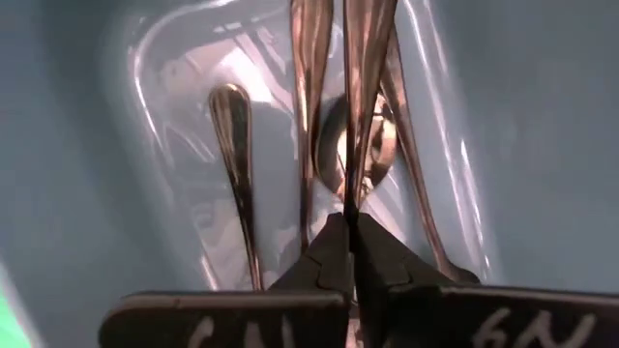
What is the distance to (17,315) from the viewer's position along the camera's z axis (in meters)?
0.073

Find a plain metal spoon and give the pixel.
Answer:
[366,87]

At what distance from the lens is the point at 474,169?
0.551ft

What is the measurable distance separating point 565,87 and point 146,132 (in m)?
0.171

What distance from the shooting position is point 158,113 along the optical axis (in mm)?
145

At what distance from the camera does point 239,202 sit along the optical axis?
156 millimetres

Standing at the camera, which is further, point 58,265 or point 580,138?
point 580,138

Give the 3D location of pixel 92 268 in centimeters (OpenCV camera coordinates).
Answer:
(-6.9, 2.9, 9.7)

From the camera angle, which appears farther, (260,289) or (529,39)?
(260,289)

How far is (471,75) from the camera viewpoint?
0.149 meters

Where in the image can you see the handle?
[353,188]

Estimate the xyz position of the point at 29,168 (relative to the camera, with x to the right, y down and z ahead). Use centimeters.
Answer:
(-7.7, -0.2, 8.5)

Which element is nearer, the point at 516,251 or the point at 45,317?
the point at 45,317

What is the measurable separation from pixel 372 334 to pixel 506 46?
0.124 meters

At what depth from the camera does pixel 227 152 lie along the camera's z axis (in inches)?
5.99

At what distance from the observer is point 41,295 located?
0.079 m

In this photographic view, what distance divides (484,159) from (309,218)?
3.72 inches

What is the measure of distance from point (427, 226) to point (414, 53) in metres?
0.092

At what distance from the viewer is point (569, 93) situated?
0.113m
